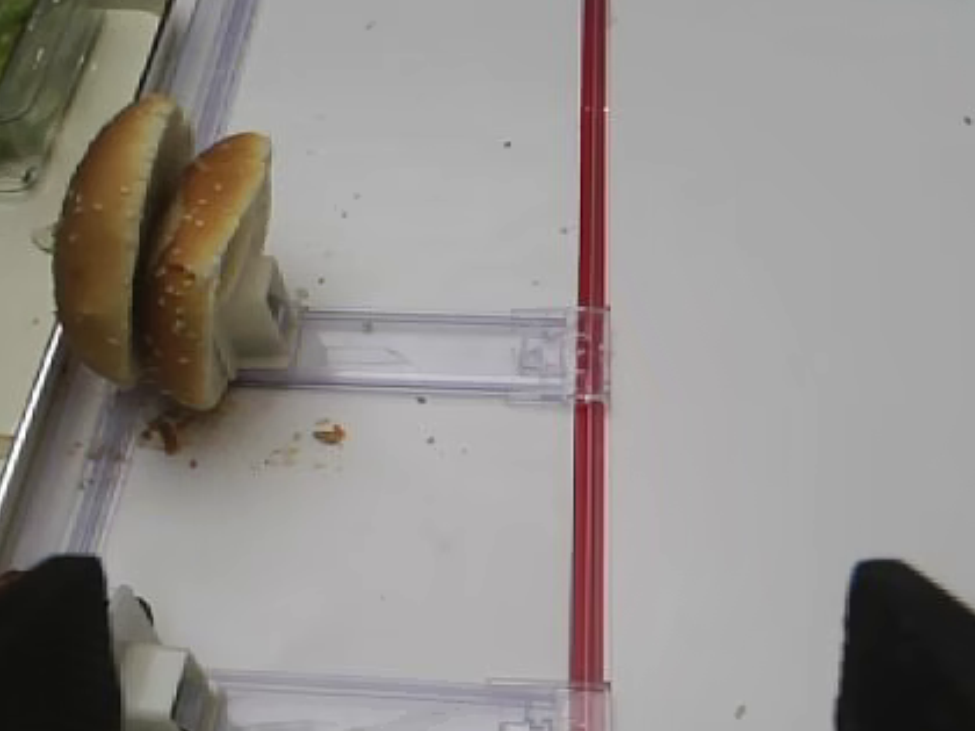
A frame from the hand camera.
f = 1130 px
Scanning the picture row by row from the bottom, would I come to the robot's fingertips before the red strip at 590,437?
Yes.

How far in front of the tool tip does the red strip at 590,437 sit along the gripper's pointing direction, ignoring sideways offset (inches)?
9.7 inches.

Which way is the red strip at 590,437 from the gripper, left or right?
Right.

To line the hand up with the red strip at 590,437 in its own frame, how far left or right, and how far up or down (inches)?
Right by 1.5 inches and down by 4.0 inches.

